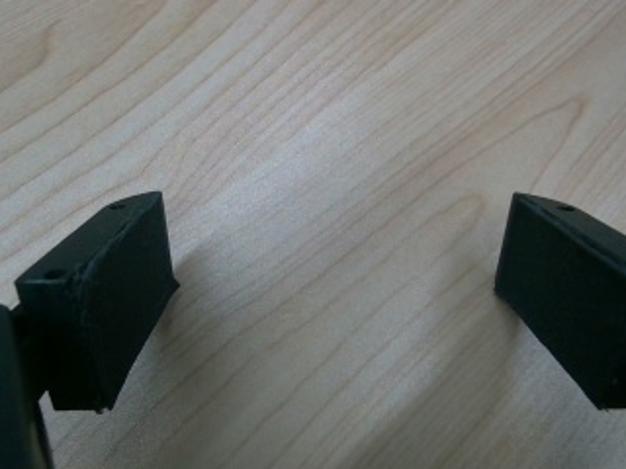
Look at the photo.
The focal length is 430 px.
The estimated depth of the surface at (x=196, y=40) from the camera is 13.5cm.
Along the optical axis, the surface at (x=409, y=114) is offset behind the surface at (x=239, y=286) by 2.1cm.
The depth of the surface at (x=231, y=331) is 10.1cm.
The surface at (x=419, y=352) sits 10.0cm from the camera.
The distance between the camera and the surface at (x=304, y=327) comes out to 10.1cm.
